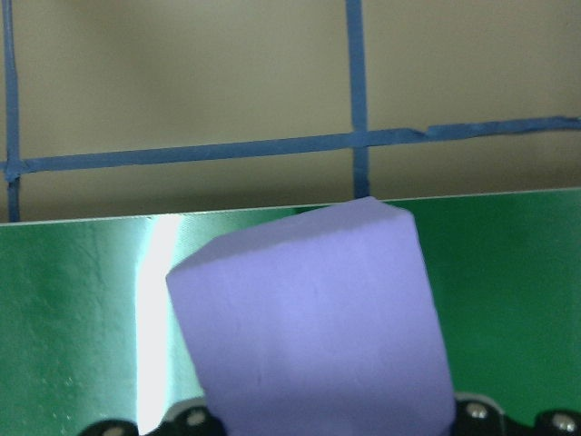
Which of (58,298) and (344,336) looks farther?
(58,298)

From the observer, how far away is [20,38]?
0.971ft

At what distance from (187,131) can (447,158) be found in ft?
0.554

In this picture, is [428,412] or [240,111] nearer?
[428,412]

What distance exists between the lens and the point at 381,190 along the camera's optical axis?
264 millimetres

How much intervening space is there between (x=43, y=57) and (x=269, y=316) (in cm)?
28.3

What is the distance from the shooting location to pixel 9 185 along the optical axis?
0.975ft

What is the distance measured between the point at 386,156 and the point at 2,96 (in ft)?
0.896

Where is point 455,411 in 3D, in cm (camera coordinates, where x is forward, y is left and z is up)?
(10.9, -4.2, -5.1)

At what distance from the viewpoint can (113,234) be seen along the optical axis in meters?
0.213

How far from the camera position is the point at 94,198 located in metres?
0.289

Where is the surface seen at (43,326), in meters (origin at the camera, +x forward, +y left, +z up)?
(0.217, 0.130, -0.057)

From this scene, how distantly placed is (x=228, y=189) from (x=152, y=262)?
3.28 inches

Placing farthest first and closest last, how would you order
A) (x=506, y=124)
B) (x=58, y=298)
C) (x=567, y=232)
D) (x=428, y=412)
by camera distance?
1. (x=506, y=124)
2. (x=58, y=298)
3. (x=567, y=232)
4. (x=428, y=412)

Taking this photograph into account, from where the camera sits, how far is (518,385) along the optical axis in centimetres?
18.8

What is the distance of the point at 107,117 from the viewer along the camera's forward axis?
0.288m

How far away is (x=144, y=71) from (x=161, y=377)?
0.646 feet

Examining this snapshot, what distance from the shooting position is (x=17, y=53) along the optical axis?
0.973 ft

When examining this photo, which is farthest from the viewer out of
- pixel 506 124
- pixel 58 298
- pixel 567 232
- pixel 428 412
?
pixel 506 124

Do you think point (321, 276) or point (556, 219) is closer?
point (321, 276)

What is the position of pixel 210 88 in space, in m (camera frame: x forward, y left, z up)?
(0.279, 0.056, 0.085)

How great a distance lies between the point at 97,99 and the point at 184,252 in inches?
5.97

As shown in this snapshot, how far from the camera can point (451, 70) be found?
25.8 centimetres
